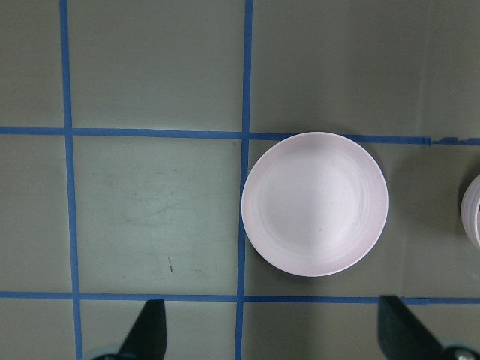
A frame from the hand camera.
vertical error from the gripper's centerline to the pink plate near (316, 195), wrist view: 0.002 m up
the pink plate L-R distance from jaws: 0.092 m right
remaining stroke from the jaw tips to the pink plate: 0.334 m
